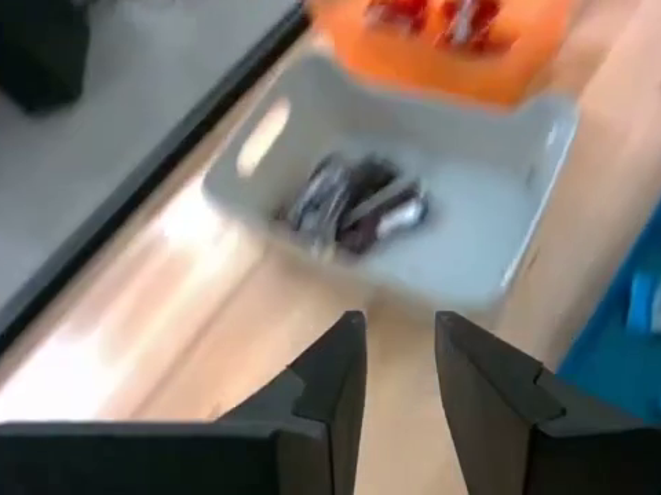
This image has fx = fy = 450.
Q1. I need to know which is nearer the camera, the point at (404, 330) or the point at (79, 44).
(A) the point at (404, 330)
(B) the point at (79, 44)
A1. (A) the point at (404, 330)

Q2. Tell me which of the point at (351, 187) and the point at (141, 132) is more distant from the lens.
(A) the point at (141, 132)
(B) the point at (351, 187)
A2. (A) the point at (141, 132)

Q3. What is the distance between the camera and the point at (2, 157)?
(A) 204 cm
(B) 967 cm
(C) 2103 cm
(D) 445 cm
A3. (A) 204 cm

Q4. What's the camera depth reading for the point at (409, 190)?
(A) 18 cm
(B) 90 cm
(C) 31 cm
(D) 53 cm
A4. (C) 31 cm

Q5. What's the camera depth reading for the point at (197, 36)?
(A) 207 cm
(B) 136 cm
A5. (A) 207 cm

